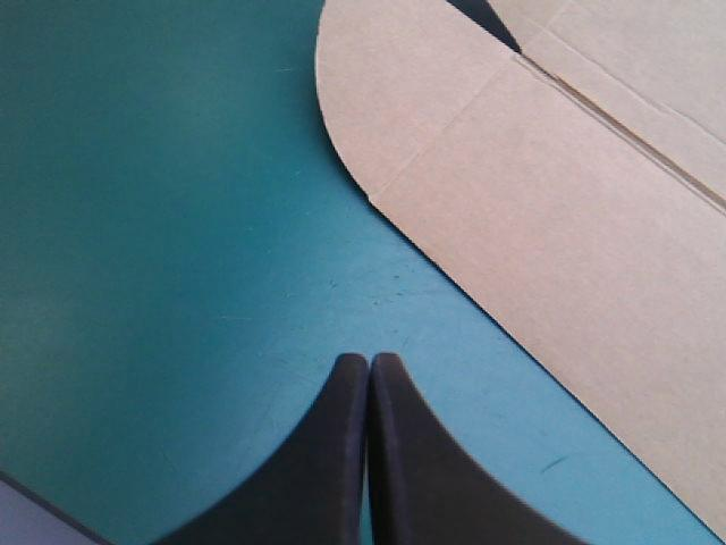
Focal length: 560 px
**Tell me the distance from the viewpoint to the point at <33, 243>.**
253 mm

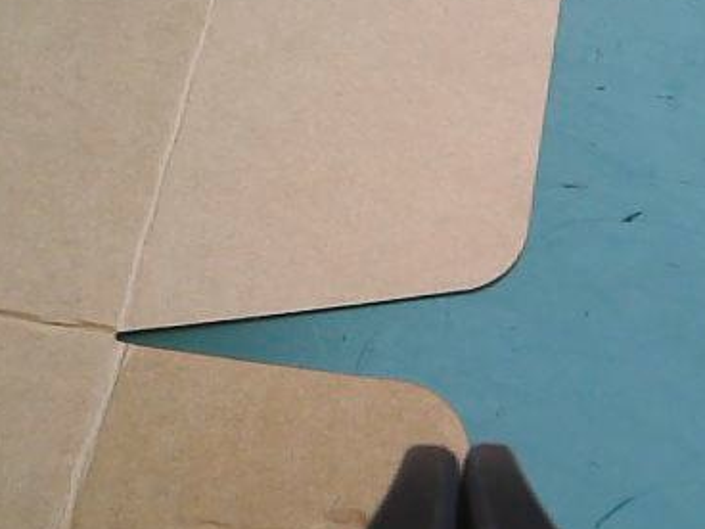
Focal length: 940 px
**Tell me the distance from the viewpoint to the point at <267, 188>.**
257 mm

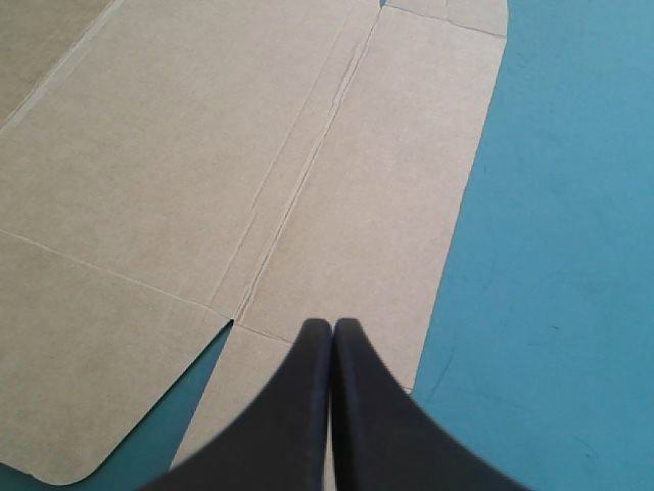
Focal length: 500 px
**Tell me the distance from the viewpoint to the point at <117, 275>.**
282 mm

